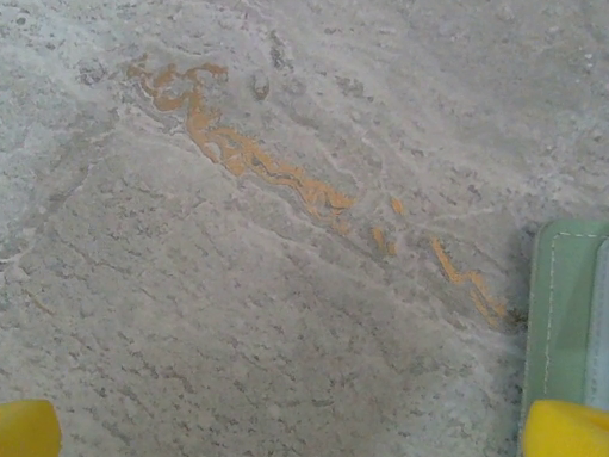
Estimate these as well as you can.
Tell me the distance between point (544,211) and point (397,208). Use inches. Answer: Best guess: 1.4 in.
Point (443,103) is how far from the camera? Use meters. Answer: Roughly 0.121 m from the viewpoint.
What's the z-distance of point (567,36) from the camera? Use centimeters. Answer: 12.1 cm from the camera.
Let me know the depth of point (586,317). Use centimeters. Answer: It's roughly 11.3 cm from the lens.
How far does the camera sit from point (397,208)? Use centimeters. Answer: Depth: 11.9 cm.
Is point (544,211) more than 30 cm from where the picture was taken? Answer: nope
